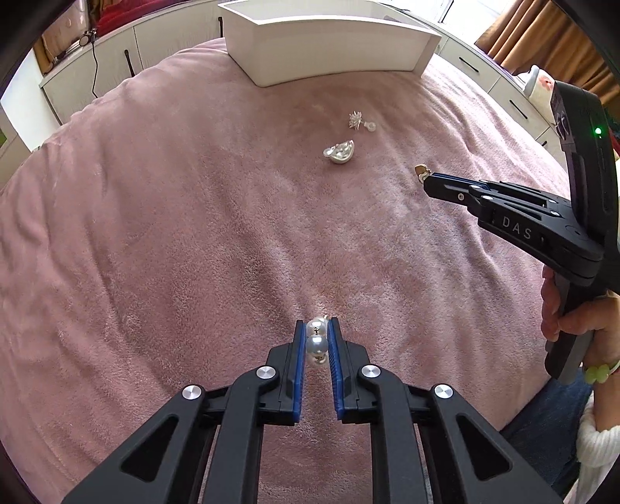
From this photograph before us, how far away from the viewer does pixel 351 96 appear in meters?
0.23

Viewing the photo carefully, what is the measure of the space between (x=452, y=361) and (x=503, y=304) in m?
0.08

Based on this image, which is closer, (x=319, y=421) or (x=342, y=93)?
(x=319, y=421)

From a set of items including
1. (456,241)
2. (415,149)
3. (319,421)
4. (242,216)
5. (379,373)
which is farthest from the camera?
(415,149)

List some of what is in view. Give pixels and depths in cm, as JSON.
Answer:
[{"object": "double-pearl earring", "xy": [317, 342], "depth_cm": 11.8}, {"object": "plush pink blanket", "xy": [155, 233], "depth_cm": 15.4}]

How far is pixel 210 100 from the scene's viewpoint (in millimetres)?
201

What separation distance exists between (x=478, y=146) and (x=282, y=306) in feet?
1.08

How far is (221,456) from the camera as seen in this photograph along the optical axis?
0.04 m

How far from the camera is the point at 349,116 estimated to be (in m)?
0.22

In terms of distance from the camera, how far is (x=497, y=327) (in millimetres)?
161

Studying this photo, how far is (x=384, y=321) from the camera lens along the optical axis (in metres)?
0.16

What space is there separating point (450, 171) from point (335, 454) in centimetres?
28.7

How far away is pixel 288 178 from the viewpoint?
0.18m

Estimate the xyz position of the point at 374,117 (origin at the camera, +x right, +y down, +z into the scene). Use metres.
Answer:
(0.070, -0.170, 0.224)

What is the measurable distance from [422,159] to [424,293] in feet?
0.48

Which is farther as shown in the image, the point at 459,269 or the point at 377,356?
the point at 459,269

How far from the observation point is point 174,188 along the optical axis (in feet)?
0.55

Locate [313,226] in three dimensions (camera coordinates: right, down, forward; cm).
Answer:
(0.1, -3.1, 17.5)
